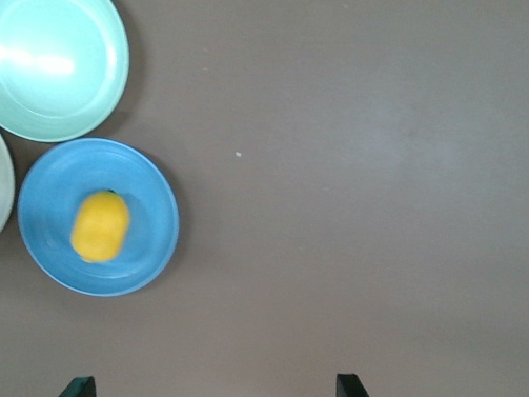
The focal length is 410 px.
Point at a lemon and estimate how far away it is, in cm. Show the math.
Pixel: (104, 216)
Edge pixels: (89, 261), (112, 192)
Apparent size = √((112 − 89)² + (261 − 192)²) = 73 px
Real size ≈ 8.5 cm
Distance = focal length × real size / apparent size = 410 × 8.5 / 73 = 47.7 cm
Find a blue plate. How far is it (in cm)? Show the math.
Pixel: (78, 169)
Edge pixels: (18, 216), (178, 216)
Apparent size = 178 − 18 = 160 px
Real size ≈ 19.8 cm
Distance = focal length × real size / apparent size = 410 × 19.8 / 160 = 50.7 cm
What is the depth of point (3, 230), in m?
0.53
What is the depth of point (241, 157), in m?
0.50
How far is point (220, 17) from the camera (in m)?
0.47
